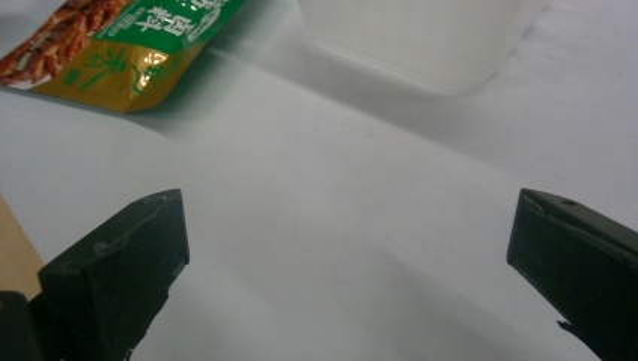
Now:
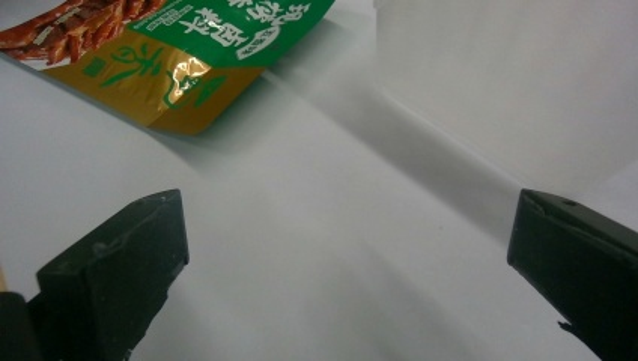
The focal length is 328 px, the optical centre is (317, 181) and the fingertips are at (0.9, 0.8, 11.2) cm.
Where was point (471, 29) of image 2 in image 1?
out of view
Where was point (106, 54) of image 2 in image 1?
[79, 64]
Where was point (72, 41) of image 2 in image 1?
[49, 60]
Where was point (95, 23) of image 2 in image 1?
[64, 41]
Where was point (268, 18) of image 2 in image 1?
[211, 4]
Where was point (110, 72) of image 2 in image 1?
[85, 78]
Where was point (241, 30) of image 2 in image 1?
[189, 19]
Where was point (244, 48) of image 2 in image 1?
[193, 32]
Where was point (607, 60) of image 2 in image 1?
out of view
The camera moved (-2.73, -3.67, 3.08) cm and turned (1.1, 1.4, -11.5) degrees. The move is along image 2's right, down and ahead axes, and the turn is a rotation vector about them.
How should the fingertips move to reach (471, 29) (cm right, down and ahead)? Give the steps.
In image 1: out of view, so can't triangulate
Estimated depth: about 13.2 cm
Right of the camera = (x - centre x) * depth / focal length = (471 - 317) * 13.2 / 328 = 6.2 cm
Down from the camera = (y - centre y) * depth / focal length = (29 - 181) * 13.2 / 328 = -6.1 cm
Offset = (right, down, depth) - fingertips = (6.2, -6.1, 13.2) - (0.9, 0.8, 11.2) = (5.3, -6.9, 2.0) cm
Between the fingers? no
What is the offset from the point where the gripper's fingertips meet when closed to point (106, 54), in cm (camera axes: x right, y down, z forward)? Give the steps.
In image 1: (79, 64)
Lens distortion: small
Corrected for the turn = (79, 64) rotated by (-1.1, -1.4, 11.5) degrees = (97, 23)
Disparity in y = 23 - 54 = -31 px
Pixels from centre = 23 - 181 = -158 px
Depth = (focal length * move down - pixels from centre * move ahead) / disparity = (328 * (-3.67) - (-158) * 3.08) / (-31) = (-1203.76 - (-486.64)) / (-31) = -717.12 / (-31) = 23.1 cm
Right of the camera: about -15.1 cm
Down from the camera: about -9.0 cm
Offset = (right, down, depth) - fingertips = (-15.1, -9.0, 23.1) - (0.9, 0.8, 11.2) = (-16.0, -9.8, 11.9) cm
Between the fingers? no
